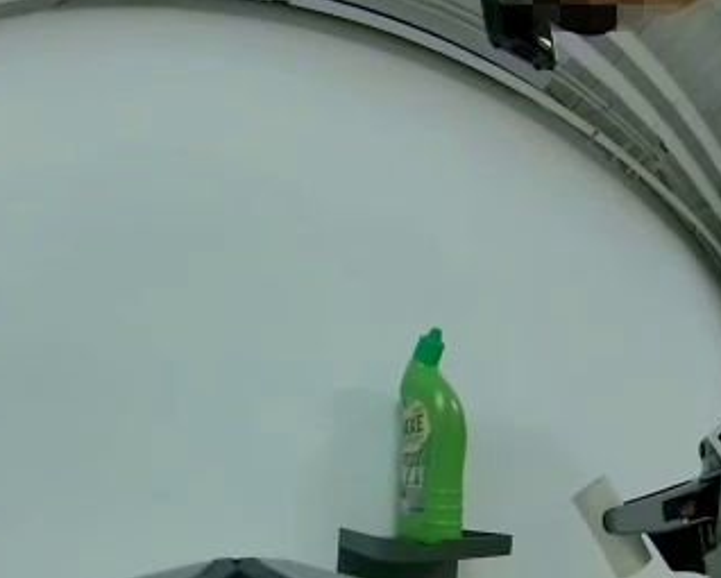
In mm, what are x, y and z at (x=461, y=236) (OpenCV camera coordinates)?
(187, -99, 690)

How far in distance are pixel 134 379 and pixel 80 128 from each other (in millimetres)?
507

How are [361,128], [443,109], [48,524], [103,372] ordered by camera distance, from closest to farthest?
[48,524], [103,372], [361,128], [443,109]

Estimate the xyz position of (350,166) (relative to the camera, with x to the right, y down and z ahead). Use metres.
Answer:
(-0.012, -0.226, 0.669)

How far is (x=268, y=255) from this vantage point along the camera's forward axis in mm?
474

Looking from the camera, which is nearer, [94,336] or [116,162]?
[94,336]

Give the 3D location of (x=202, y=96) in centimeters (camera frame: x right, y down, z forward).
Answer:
(-28.2, -41.2, 64.6)

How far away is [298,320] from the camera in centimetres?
43.6

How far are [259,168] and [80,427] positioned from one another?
18.98 inches

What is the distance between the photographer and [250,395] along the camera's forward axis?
355mm

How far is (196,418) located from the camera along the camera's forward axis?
31.2 centimetres

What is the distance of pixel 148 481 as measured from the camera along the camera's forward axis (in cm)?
25.3

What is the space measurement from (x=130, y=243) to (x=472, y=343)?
51.9 cm

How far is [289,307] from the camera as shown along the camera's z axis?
17.37 inches

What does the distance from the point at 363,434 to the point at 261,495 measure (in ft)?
0.473

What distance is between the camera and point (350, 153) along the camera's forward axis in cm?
69.6

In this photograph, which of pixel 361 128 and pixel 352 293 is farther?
pixel 361 128

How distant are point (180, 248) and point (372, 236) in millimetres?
299

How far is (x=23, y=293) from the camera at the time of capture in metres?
0.292

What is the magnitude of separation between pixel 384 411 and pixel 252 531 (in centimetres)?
21.7

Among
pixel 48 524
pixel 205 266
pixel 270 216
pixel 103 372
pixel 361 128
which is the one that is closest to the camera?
pixel 48 524

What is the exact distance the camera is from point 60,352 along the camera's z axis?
278mm

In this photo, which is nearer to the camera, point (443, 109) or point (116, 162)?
point (116, 162)
